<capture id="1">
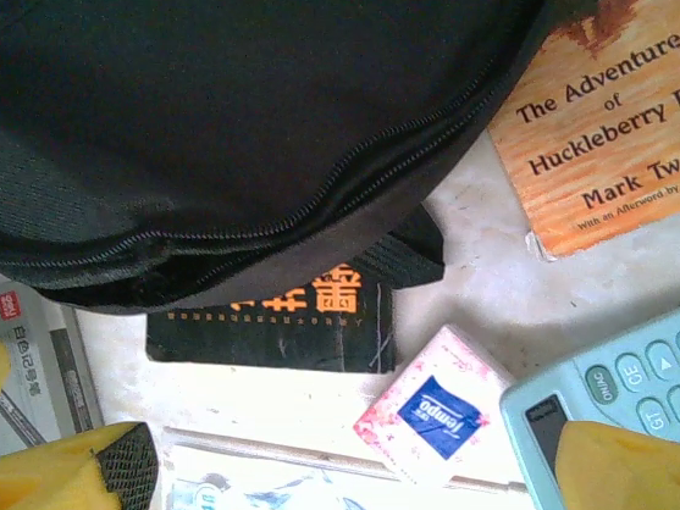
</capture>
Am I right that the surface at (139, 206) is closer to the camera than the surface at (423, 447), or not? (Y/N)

Y

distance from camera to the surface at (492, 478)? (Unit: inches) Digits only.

9.8

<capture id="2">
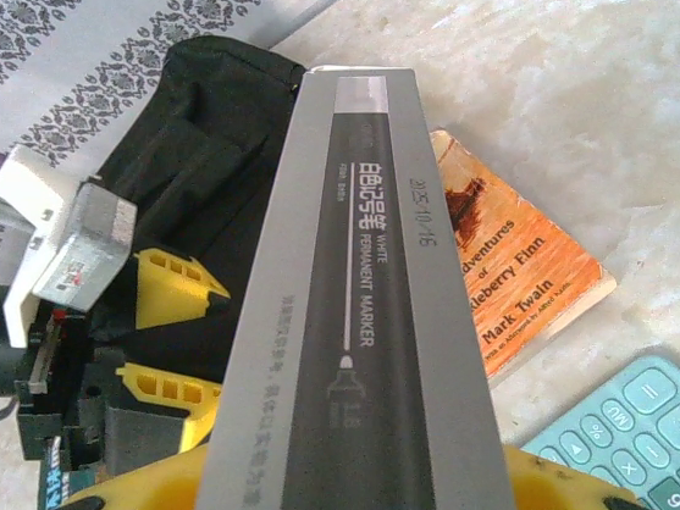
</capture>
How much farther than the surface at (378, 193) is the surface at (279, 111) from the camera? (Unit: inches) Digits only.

12.7

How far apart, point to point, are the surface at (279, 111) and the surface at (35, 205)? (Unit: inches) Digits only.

9.6

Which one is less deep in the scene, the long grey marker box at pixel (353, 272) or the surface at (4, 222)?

long grey marker box at pixel (353, 272)

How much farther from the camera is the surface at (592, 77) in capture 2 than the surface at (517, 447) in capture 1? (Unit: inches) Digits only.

5.4

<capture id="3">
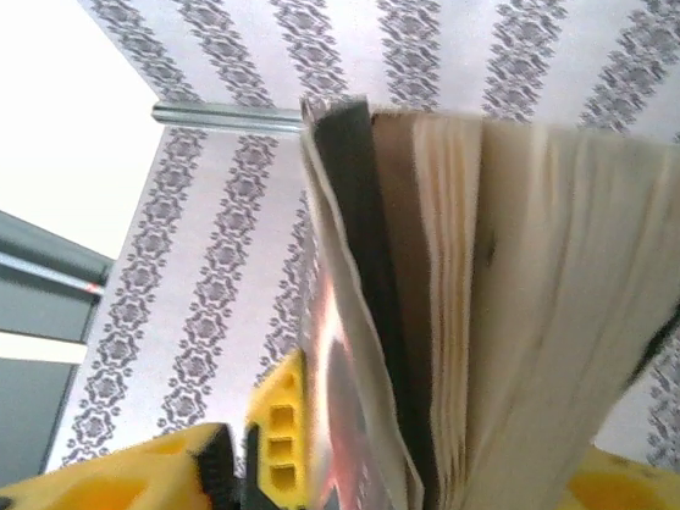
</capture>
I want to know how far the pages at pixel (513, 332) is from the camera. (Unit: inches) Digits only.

2.3

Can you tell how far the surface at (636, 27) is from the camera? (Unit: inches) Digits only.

19.8

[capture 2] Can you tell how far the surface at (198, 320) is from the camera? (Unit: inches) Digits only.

12.9

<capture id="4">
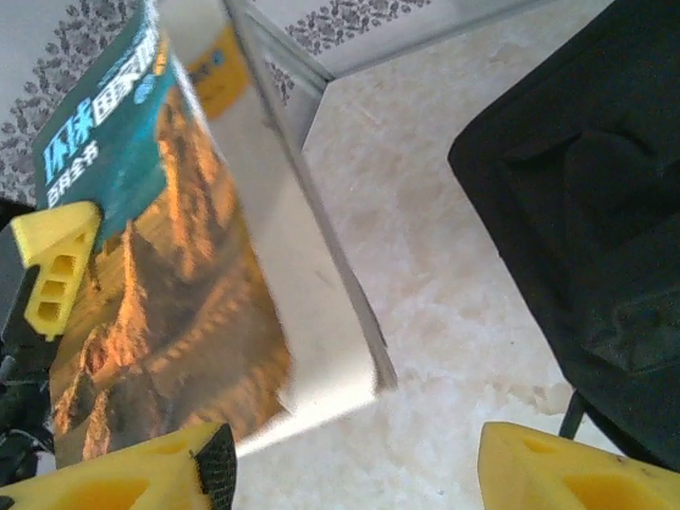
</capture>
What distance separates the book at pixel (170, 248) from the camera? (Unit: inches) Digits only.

7.5

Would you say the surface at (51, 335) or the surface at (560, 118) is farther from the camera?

surface at (560, 118)

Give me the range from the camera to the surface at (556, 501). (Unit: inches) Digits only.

2.4

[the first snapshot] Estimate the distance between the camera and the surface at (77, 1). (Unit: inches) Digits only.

8.1

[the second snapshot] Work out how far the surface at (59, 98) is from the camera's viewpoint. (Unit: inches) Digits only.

27.8

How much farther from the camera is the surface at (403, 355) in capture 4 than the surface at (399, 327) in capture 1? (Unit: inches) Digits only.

8.8

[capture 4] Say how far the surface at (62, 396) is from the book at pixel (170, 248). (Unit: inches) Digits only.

3.8

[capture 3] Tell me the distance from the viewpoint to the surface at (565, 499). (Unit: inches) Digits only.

2.4

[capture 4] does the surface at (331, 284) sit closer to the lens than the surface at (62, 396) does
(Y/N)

Y

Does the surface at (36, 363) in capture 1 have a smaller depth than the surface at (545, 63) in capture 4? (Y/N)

Y

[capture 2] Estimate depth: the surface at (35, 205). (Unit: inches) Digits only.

8.2

